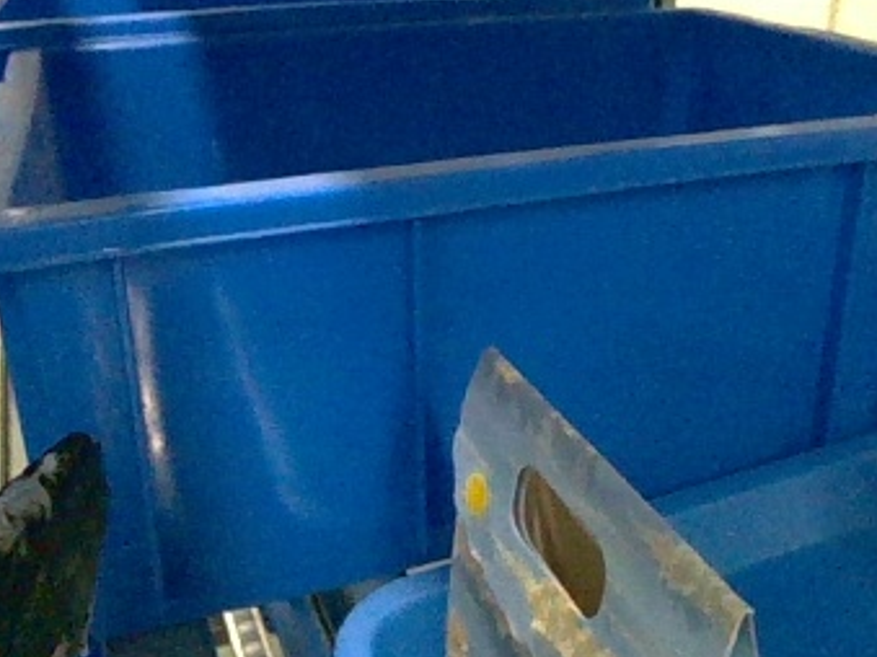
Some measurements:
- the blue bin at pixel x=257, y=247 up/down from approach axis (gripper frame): Down by 11cm.
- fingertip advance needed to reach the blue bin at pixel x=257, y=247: 21cm.
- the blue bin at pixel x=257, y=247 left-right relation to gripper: Left.
